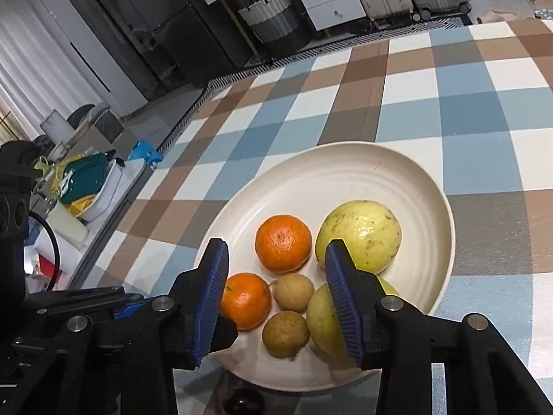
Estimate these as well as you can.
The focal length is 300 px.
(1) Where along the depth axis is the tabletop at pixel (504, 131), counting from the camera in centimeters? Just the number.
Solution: 20.3
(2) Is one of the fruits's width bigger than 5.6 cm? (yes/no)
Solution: No.
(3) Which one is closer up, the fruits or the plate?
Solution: fruits
